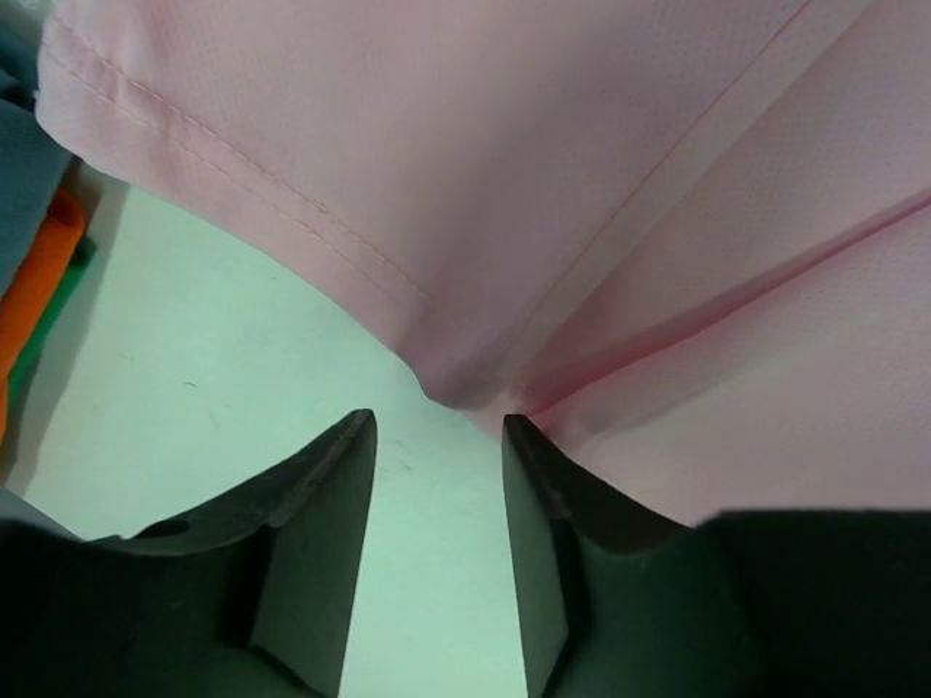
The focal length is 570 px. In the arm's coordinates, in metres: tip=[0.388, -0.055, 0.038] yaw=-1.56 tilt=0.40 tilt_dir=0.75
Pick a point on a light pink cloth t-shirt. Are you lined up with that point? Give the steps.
Light pink cloth t-shirt: pixel (632, 224)
Going straight down, the gripper lands at: (442, 414)
Offset right in the image ≈ 0.041 m
Offset up in the image ≈ 0.054 m
Image right, in the arm's axes = (cos(yaw), sin(yaw)) = (cos(-1.56), sin(-1.56)) = (0.011, -1.000)
Image up, in the arm's axes = (-sin(yaw), cos(yaw)) = (1.000, 0.011)
Move = offset right × image right + offset up × image up = 0.041 × (0.011, -1.000) + 0.054 × (1.000, 0.011) = (0.054, -0.040) m
New position = tip + move = (0.388, -0.055) + (0.054, -0.040) = (0.442, -0.095) m
Distance to move = √(0.054² + (-0.040)²) = 0.067 m
Lined up (within 0.02 m)? 0.067 ≥ 0.02, so no
